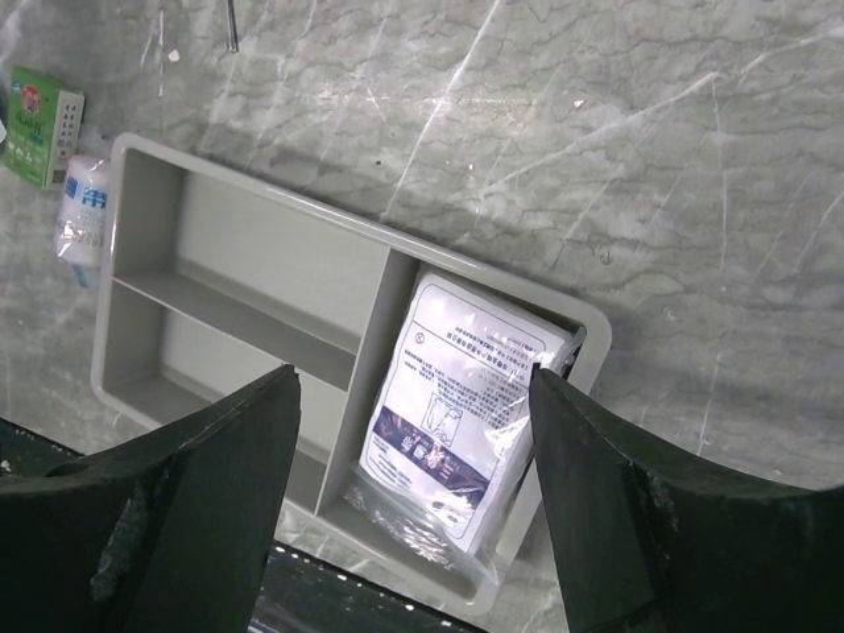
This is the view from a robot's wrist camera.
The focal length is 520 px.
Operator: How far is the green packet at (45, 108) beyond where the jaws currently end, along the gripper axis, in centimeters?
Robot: approximately 17.8 centimeters
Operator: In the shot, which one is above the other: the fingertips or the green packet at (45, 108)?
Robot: the green packet at (45, 108)
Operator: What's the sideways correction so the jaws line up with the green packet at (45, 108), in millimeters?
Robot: left by 203 millimeters
